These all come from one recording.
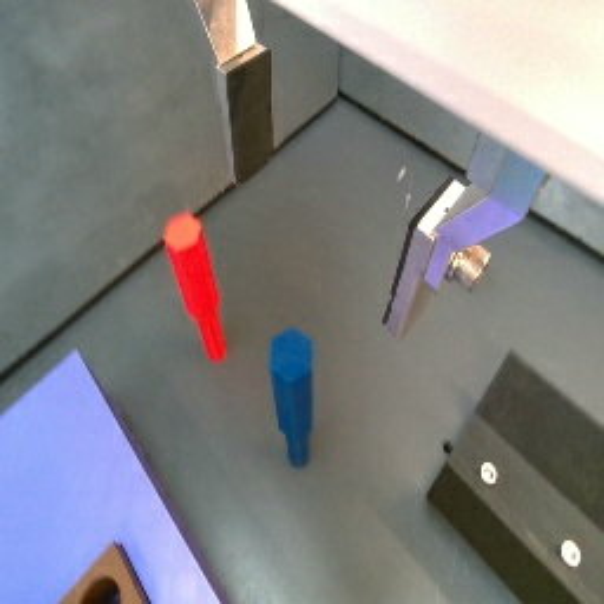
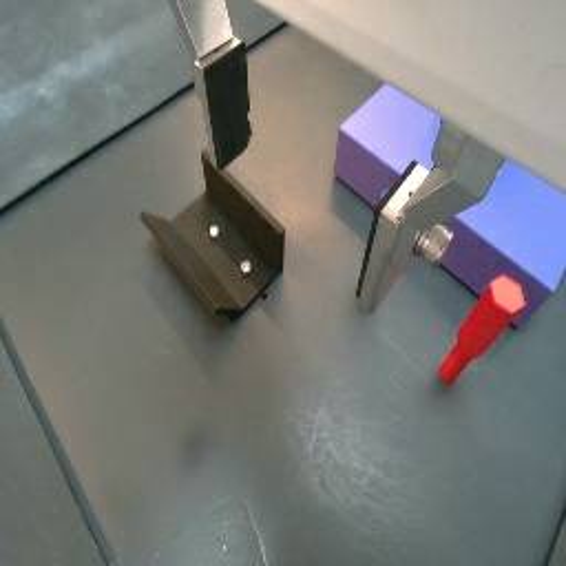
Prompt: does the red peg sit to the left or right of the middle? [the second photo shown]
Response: right

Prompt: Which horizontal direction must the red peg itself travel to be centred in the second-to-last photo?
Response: right

